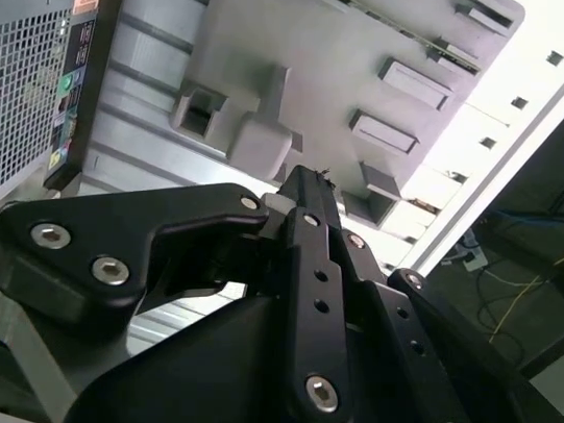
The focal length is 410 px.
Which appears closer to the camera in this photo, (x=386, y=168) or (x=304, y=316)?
(x=304, y=316)

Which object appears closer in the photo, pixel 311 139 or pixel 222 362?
pixel 222 362

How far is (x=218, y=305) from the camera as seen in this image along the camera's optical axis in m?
0.479

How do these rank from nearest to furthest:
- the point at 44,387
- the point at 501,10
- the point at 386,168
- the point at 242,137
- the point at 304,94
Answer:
the point at 44,387 → the point at 242,137 → the point at 501,10 → the point at 304,94 → the point at 386,168

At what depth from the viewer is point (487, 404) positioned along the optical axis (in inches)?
3.54

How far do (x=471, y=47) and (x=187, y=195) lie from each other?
0.300m

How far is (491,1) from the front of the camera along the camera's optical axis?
0.283 meters

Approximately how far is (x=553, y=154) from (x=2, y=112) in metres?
1.338

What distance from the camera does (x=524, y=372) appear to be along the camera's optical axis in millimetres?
1733

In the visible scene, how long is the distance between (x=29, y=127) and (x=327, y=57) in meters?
0.222

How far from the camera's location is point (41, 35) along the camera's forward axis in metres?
0.243

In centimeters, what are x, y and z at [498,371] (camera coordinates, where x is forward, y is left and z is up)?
(9.3, -4.9, -3.7)

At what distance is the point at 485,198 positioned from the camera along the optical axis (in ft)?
1.297

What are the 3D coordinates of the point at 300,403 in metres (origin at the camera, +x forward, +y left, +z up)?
(0.060, -0.003, -0.028)

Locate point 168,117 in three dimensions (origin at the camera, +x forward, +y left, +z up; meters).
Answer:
(0.363, 0.100, 0.083)

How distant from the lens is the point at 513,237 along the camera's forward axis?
4.405 feet

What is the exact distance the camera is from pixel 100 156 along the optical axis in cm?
38.4

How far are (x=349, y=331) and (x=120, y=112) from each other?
13.03 inches

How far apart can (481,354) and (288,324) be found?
0.052 metres

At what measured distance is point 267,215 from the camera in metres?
0.113

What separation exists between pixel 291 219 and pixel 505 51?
0.300 meters

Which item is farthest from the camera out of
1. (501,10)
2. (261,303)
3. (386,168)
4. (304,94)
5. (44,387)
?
(386,168)

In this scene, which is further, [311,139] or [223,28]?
[311,139]
